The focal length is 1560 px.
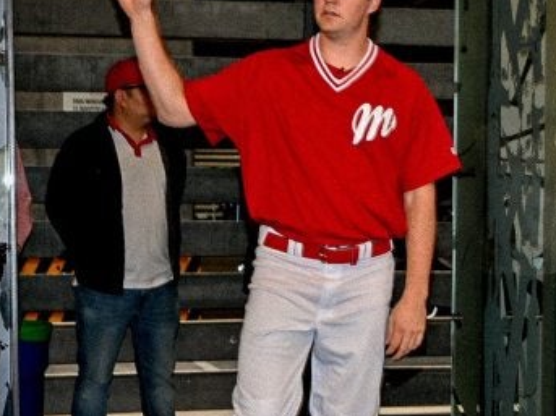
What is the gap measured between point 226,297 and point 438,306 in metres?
1.02

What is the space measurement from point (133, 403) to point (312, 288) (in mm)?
3171

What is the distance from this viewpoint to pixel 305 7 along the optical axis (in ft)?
23.7

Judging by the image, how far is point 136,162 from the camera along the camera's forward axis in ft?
20.8

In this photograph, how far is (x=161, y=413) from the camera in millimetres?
6496

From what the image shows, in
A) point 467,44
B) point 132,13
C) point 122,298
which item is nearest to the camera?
point 132,13

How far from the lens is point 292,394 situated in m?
4.20

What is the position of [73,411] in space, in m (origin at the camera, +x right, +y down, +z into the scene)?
(-0.83, 0.83, 6.36)

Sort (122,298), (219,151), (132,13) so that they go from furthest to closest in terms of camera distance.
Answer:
(219,151), (122,298), (132,13)

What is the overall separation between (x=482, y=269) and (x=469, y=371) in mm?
332

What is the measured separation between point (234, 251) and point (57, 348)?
95cm

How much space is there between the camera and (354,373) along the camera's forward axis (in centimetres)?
418

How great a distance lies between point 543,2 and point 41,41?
13.9ft

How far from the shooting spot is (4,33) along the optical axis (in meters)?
4.41

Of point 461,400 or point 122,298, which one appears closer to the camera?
point 461,400

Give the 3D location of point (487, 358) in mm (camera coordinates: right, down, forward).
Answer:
(631, 454, 4671)

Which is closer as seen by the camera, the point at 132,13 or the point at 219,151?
the point at 132,13

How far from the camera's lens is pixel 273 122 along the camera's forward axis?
13.6 ft

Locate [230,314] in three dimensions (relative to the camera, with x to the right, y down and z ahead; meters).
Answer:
(-0.22, 0.51, 7.47)

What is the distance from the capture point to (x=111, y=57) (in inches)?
288

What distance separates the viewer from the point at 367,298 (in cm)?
414

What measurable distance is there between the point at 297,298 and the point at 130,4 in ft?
2.87

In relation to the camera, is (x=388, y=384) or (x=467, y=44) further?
(x=388, y=384)
